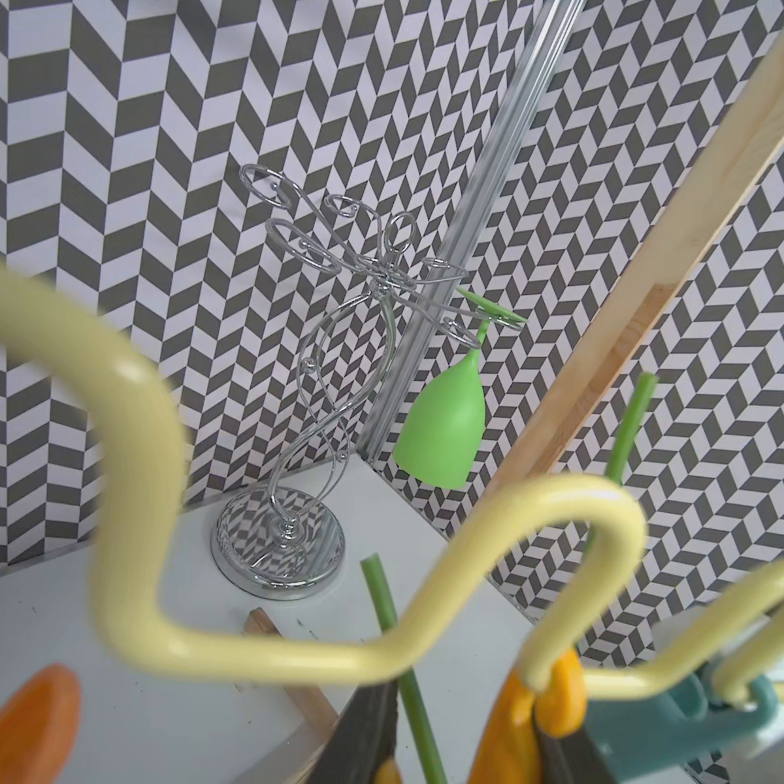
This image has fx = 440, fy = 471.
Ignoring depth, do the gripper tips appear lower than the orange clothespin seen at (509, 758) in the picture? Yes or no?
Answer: no
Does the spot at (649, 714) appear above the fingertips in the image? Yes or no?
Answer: no
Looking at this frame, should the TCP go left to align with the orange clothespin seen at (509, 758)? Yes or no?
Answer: no
